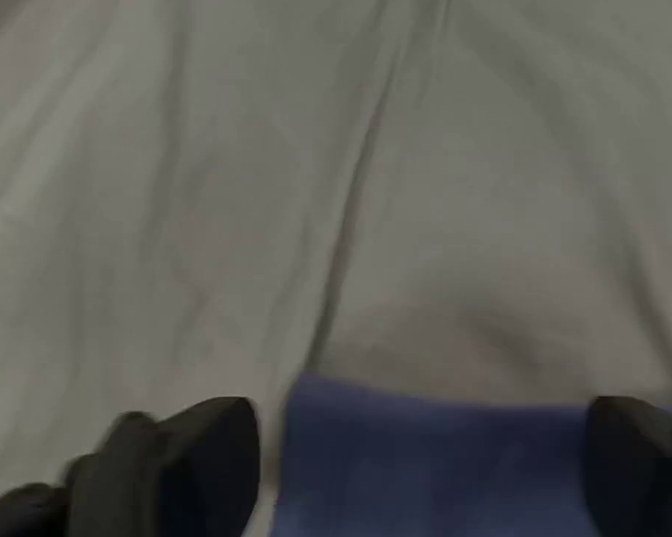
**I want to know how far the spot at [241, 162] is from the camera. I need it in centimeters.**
15.9 cm.

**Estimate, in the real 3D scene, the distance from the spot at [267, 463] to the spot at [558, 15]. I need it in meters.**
About 0.252 m, straight-line.

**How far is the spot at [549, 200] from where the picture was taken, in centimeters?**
13.7 cm from the camera.

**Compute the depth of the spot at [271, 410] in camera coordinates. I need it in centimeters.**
Roughly 12.1 cm.

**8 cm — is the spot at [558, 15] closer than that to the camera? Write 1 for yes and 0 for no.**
0

